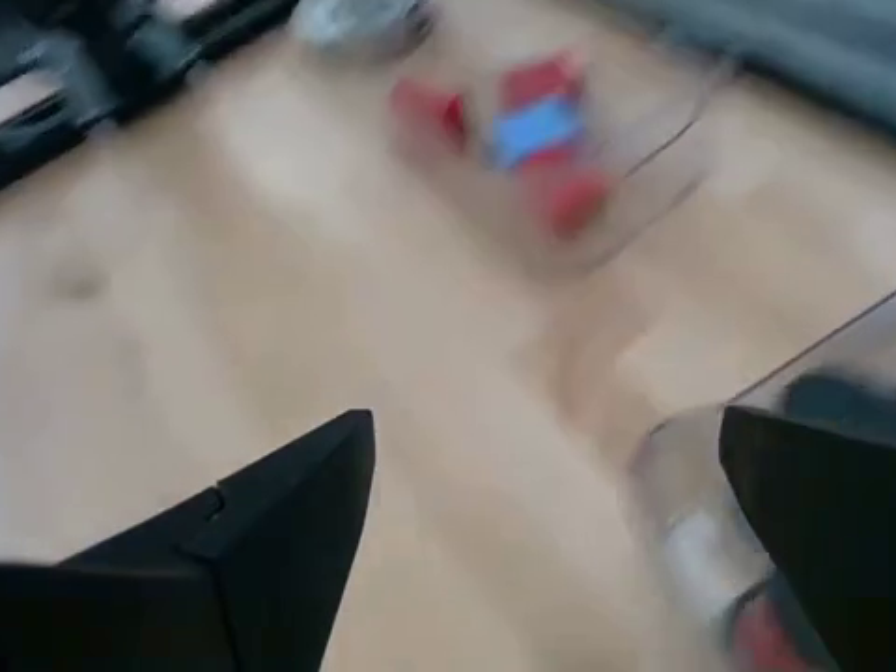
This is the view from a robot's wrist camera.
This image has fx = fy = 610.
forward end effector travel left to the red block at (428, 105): 0.381 meters.
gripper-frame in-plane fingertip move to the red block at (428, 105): Left: 0.062 meters / up: 0.057 meters.
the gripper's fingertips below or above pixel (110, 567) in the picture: Above.
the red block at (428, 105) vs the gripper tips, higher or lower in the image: Higher.
